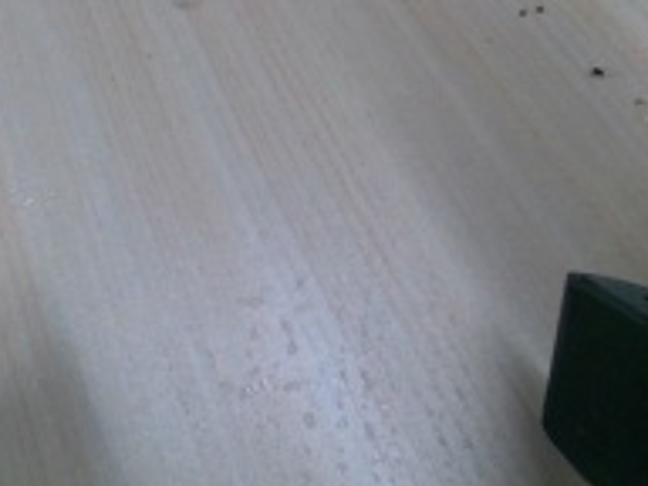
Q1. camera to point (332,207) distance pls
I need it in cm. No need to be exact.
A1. 12 cm

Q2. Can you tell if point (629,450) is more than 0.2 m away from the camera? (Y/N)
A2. N

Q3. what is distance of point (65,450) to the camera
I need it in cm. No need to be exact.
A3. 9 cm

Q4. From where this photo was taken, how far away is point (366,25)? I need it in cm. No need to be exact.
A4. 14 cm

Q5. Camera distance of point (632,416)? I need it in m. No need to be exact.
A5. 0.08 m

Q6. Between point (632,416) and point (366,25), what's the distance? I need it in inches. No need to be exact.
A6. 4 in

